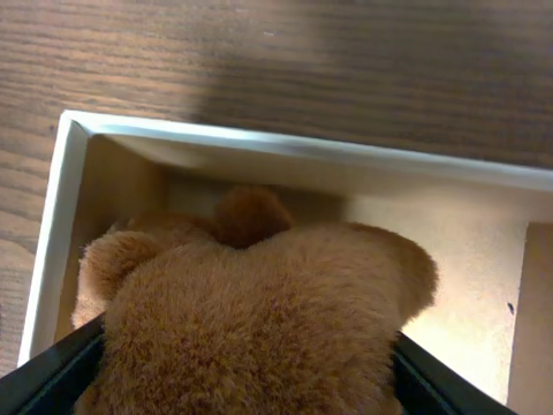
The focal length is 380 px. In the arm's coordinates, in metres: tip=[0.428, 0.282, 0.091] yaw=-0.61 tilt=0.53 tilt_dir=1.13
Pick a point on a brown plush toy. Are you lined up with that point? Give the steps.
Brown plush toy: pixel (256, 301)
Going straight down, the gripper lands at: (240, 343)
Error right in the picture ~ 0.005 m
Error up in the picture ~ 0.013 m
Picture right, in the arm's axes = (cos(yaw), sin(yaw)) = (cos(-0.61), sin(-0.61)) = (0.820, -0.573)
Picture up, in the arm's axes = (-sin(yaw), cos(yaw)) = (0.573, 0.820)
Move = error right * picture right + error up * picture up = 0.005 * (0.820, -0.573) + 0.013 * (0.573, 0.820) = (0.012, 0.008) m
Target = tip + move = (0.428, 0.282) + (0.012, 0.008) = (0.440, 0.290) m
Length of the move = sqrt(0.012**2 + 0.008**2) = 0.014 m
Lined up (within 0.02 m)? 0.014 < 0.02, so yes
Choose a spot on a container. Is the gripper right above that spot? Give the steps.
Container: pixel (220, 141)
Going straight down, the gripper lands at: (240, 343)
Error right in the picture ~ -0.006 m
Error up in the picture ~ 0.052 m
Picture right, in the arm's axes = (cos(yaw), sin(yaw)) = (cos(-0.61), sin(-0.61)) = (0.820, -0.573)
Picture up, in the arm's axes = (-sin(yaw), cos(yaw)) = (0.573, 0.820)
Move = error right * picture right + error up * picture up = -0.006 * (0.820, -0.573) + 0.052 * (0.573, 0.820) = (0.025, 0.046) m
Target = tip + move = (0.428, 0.282) + (0.025, 0.046) = (0.453, 0.328) m
Length of the move = sqrt(0.025**2 + 0.046**2) = 0.052 m
Lined up (within 0.02 m)? 0.052 >= 0.02, so no
